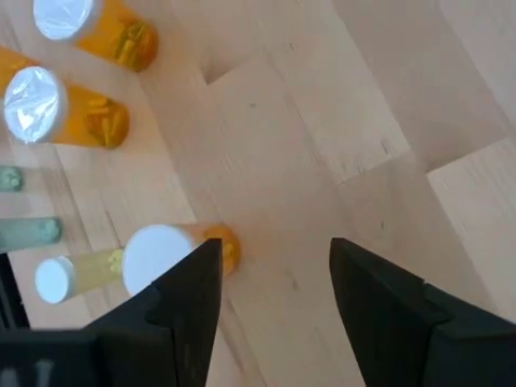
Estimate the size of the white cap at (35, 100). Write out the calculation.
Real size ≈ 4.4 cm
Opposite edges: (35, 67), (35, 142)
Size in pixels = 142 - 67 = 75 px
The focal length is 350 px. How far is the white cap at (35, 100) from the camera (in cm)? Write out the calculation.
Distance = focal length · real size / size in pixels = 350 · 4.4 / 75 = 20.5 cm
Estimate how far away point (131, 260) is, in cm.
17.5
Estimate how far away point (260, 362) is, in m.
0.225
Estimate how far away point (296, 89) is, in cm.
21.7
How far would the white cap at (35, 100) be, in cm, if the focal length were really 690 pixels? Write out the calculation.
Distance = focal length · real size / size in pixels = 690 · 4.4 / 75 = 40.5 cm
